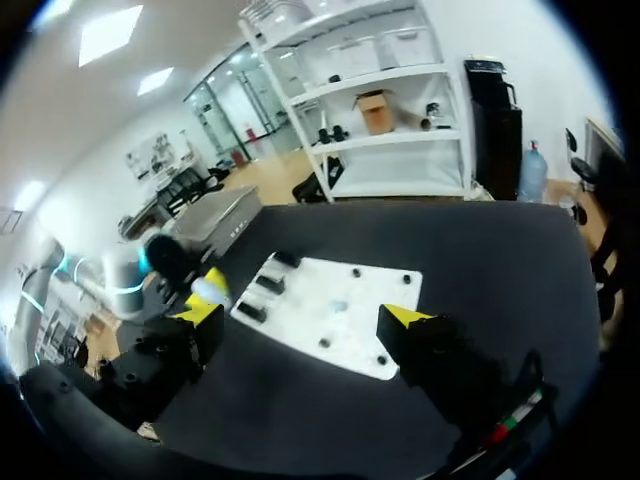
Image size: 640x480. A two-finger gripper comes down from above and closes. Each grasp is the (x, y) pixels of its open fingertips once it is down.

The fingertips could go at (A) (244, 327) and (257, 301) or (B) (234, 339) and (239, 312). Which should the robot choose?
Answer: A

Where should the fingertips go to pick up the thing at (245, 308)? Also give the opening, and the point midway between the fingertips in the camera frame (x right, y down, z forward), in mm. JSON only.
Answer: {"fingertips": [[251, 326], [262, 307]], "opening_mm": 40, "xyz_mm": [-85, 140, 328]}

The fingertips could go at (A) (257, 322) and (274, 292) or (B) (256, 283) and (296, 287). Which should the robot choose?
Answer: B

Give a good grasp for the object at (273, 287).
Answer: [[268, 305], [284, 273]]

